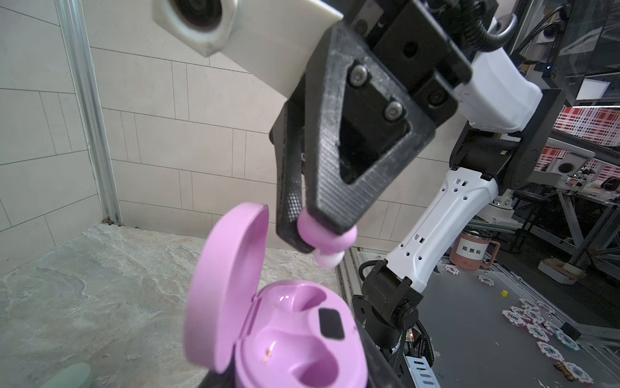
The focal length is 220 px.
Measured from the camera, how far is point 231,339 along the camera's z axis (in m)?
0.065

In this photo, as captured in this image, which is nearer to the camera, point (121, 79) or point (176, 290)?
point (176, 290)

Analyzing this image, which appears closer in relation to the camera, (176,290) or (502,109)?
(502,109)

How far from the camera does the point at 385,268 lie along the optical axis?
375mm

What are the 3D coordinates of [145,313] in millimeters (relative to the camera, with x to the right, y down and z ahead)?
(-294, 195, 409)

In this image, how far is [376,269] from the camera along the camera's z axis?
382 millimetres

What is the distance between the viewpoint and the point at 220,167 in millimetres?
633

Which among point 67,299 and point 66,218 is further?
point 66,218

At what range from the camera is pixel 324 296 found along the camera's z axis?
8.4 centimetres

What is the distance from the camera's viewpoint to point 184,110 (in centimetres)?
57.8

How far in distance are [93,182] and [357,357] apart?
0.843 metres

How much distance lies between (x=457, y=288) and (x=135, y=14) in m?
1.032

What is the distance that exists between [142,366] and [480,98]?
566mm

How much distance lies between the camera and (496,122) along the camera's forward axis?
0.966 ft

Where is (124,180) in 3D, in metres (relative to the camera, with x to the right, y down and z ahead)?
(-0.537, -0.064, 0.658)

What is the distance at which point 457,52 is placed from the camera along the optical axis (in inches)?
3.80

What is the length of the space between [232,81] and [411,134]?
1.862 ft
